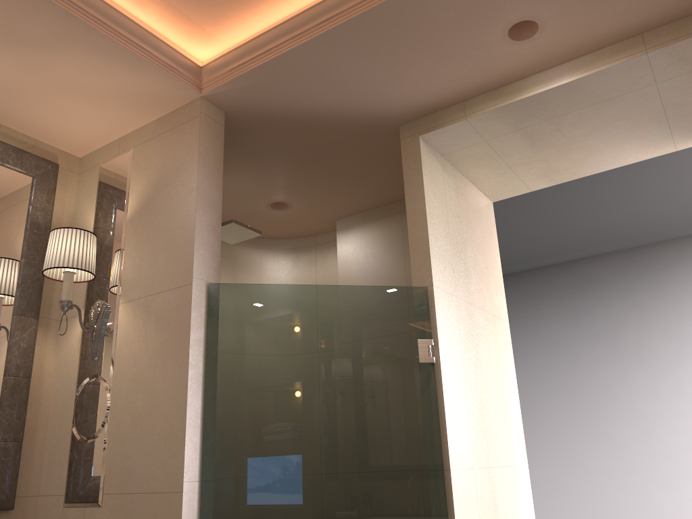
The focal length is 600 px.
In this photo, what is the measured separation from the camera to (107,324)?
2.16 m

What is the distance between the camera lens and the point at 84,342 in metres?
2.22

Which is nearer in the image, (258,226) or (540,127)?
(540,127)

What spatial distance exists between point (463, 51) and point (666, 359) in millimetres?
3108

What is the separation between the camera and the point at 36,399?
2.20 m

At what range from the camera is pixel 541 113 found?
2.26 metres

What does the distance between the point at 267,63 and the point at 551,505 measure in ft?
12.3

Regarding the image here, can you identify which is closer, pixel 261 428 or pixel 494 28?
pixel 494 28

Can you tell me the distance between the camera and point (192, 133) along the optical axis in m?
2.18

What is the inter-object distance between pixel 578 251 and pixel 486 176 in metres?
2.09

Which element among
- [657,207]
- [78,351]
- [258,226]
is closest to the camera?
[78,351]

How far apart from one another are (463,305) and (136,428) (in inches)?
50.3

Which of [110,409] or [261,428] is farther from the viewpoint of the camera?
[261,428]

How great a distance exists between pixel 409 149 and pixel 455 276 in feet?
1.76

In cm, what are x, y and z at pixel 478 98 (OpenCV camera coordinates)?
(50, -61, 227)

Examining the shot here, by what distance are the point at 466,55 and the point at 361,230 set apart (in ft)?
4.39

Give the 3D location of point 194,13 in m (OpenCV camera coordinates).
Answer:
(-0.51, -0.83, 2.01)

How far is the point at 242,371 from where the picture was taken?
5365 millimetres

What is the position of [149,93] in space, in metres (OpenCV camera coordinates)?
(-0.71, -0.60, 2.18)

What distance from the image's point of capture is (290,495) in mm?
5008

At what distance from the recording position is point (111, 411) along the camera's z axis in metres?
2.03

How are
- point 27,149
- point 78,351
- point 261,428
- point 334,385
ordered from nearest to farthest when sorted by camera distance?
point 78,351, point 27,149, point 261,428, point 334,385

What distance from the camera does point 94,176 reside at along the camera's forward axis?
2482 millimetres
